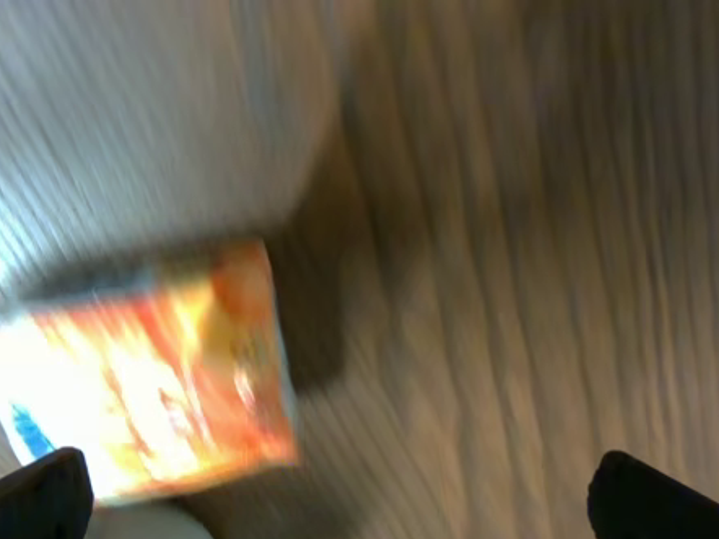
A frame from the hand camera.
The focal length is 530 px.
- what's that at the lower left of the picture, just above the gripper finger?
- it looks like a small glossy box or packet with a bright orange, yellow and white front.
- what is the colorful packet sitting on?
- a brown wood-grain surface
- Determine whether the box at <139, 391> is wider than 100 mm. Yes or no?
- no
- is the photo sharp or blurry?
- it's pretty blurry, with the packet and the wood grain both out of focus.
